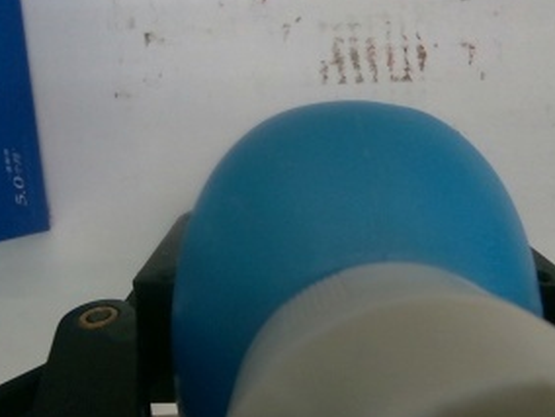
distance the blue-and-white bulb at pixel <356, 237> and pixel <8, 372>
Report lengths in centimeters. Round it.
Approx. 32 centimeters

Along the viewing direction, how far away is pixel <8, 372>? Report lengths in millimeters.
Approx. 297 millimeters

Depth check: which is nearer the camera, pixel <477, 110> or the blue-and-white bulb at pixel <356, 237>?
The blue-and-white bulb at pixel <356, 237>

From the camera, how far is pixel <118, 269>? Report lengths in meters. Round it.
Approx. 0.29 meters

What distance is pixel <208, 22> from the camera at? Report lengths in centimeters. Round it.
Approx. 28 centimeters

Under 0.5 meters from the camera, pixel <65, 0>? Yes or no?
Yes

